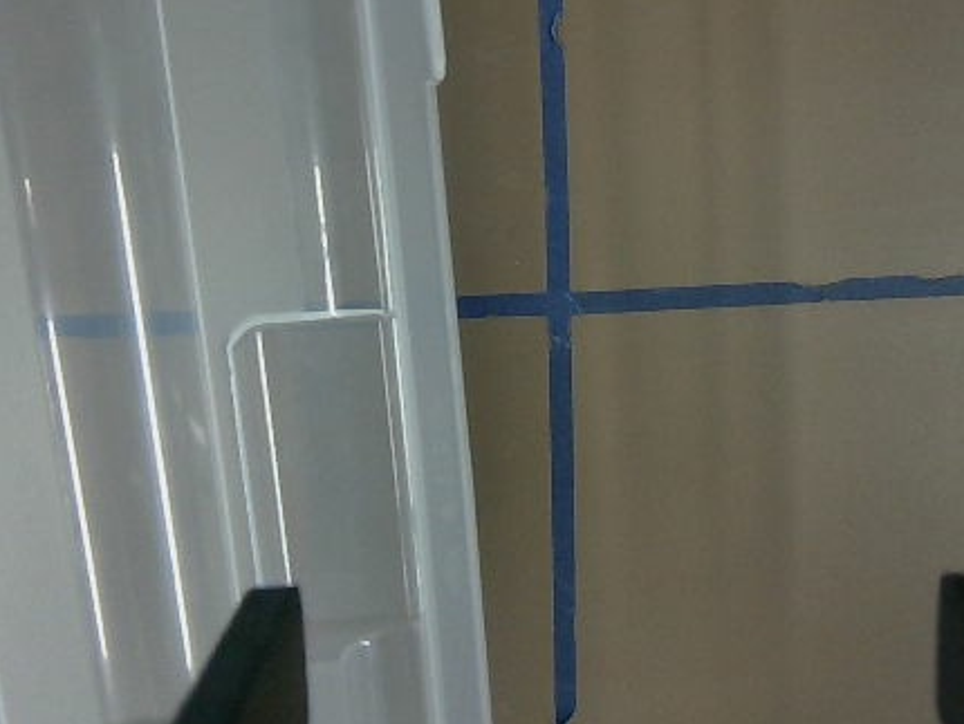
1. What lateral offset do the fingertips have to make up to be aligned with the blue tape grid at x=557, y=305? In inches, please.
left by 0.2
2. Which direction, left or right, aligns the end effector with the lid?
left
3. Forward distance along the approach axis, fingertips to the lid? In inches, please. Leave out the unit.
10.4
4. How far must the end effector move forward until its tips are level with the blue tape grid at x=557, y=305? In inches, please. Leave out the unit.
11.0
